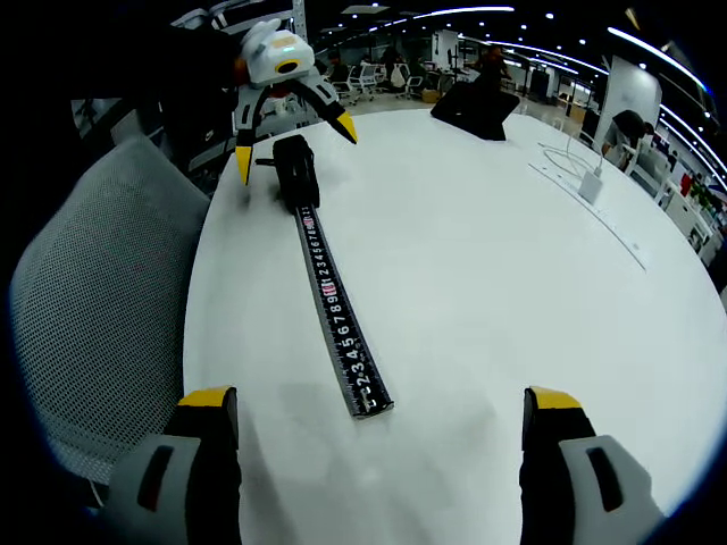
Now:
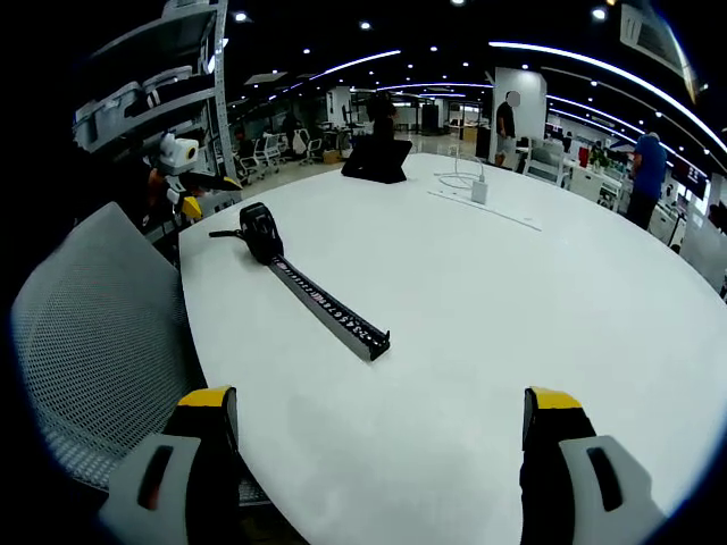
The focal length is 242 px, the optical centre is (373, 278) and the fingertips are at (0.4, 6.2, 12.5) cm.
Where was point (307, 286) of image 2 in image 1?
[321, 252]
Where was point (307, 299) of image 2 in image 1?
[314, 270]
